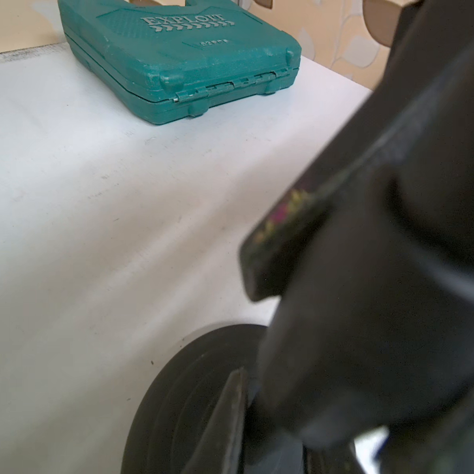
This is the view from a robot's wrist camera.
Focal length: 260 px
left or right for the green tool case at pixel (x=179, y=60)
left
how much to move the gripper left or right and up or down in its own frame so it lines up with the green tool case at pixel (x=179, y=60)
left: 9.5 cm, then up: 11.6 cm
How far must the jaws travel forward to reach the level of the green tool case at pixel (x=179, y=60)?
24.7 cm
